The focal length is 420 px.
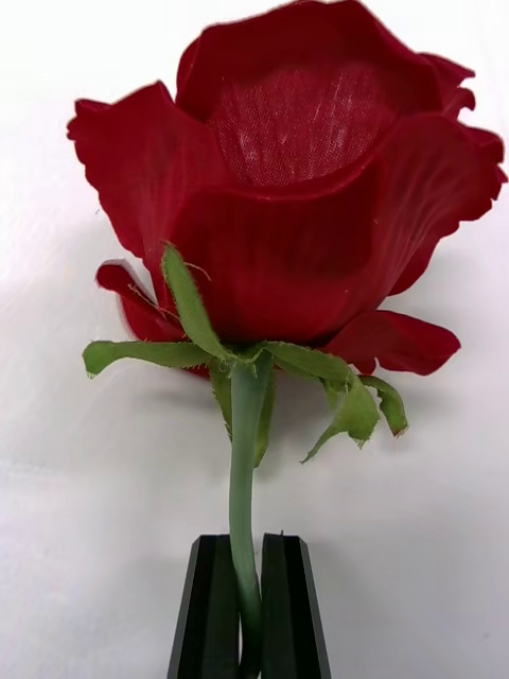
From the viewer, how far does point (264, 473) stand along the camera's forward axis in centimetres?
12.5

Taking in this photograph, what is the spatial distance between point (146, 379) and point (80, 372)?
0.020m

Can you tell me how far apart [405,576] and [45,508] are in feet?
0.355

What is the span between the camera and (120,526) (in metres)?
0.119

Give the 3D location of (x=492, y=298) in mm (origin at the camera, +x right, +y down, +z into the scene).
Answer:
(83, -14, 142)

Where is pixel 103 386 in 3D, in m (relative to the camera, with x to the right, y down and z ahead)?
(-0.045, 0.014, 0.125)

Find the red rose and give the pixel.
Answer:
(296, 201)

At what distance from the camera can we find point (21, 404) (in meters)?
0.122

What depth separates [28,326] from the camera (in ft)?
0.413

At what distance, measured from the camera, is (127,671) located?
0.113m

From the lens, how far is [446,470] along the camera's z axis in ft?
0.428

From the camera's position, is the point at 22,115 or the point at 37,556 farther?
the point at 22,115

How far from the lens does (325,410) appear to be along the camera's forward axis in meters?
0.130

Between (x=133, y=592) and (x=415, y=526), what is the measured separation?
85 millimetres

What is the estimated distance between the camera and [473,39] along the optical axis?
160 millimetres

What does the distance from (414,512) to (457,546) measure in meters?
0.017
